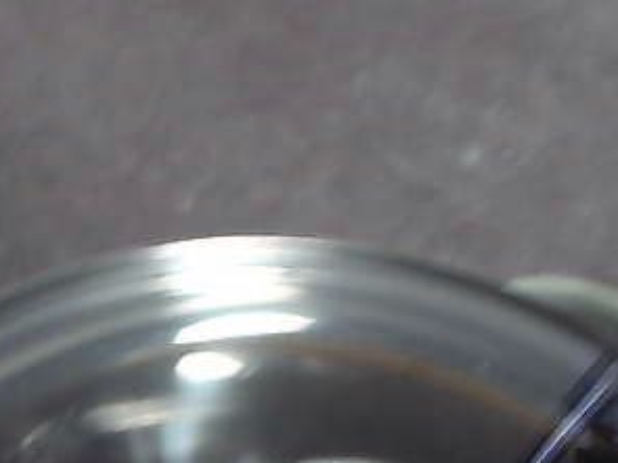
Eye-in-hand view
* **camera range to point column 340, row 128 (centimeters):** 50.8
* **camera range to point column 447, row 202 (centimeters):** 47.6
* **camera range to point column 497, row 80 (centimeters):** 55.3
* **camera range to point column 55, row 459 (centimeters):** 22.0
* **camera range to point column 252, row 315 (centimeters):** 24.2
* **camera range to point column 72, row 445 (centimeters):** 22.2
